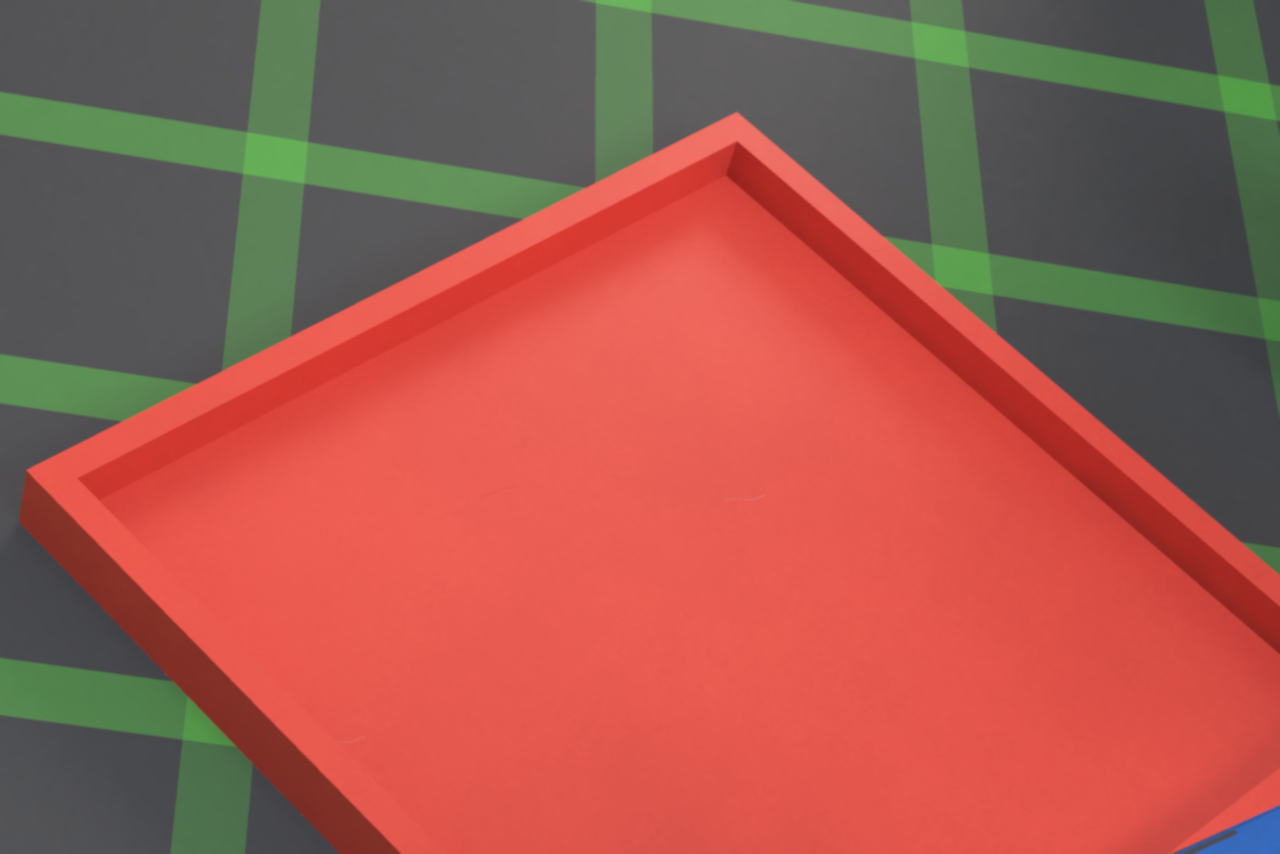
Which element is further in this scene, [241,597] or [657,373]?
[657,373]

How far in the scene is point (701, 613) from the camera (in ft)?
1.565

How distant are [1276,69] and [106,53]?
19.7 centimetres

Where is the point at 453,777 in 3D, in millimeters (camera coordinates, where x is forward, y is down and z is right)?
(449, 45, -24)

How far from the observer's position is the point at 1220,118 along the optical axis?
581mm

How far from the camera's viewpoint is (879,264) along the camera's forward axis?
52.3 cm

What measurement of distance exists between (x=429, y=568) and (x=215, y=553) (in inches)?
1.13

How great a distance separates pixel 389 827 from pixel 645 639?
0.055 m

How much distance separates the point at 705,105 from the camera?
1.818 ft

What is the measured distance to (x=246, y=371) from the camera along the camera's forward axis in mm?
479

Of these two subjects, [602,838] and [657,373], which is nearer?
[602,838]

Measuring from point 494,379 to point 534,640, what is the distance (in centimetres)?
4.7

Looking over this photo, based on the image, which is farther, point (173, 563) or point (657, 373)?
point (657, 373)

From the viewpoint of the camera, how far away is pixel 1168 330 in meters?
0.542

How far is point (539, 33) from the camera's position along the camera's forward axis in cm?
55.7

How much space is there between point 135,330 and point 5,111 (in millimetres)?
47

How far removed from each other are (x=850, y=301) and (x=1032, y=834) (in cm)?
9.8

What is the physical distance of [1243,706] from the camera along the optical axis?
1.601ft

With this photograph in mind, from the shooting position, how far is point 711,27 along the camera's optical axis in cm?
56.8

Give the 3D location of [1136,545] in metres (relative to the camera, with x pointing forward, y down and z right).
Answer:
(0.505, 0.017, 0.071)

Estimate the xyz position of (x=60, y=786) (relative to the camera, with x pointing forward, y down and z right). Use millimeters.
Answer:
(438, 45, -72)
